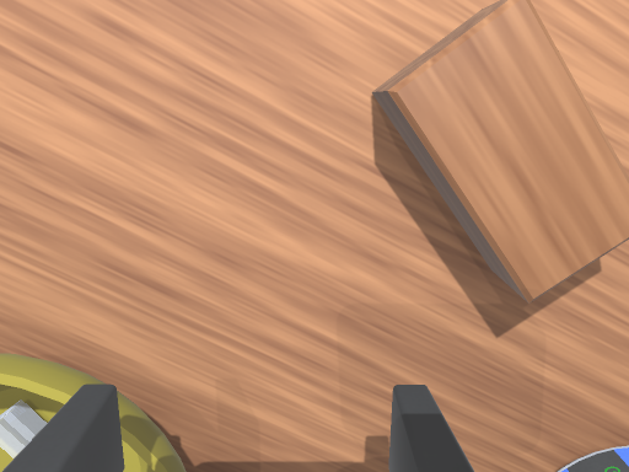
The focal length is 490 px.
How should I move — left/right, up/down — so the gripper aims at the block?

6.0 centimetres right and 5.4 centimetres up, roughly.

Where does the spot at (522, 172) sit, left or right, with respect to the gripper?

Right, that's it.

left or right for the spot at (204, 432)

Easy: left.

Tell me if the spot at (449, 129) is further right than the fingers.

Yep

